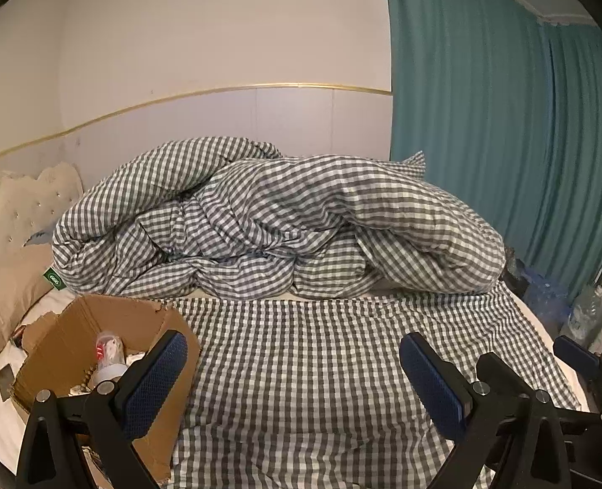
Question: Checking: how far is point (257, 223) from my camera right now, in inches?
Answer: It's 22.1 inches away.

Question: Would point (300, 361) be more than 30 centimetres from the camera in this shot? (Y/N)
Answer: Y.

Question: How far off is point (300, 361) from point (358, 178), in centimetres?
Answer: Somewhere around 36.5 centimetres.

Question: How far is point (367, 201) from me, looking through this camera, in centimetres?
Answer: Roughly 48.1 centimetres.

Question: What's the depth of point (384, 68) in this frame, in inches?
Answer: Looks like 44.8 inches.

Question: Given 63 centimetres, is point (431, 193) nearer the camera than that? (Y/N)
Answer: Y.

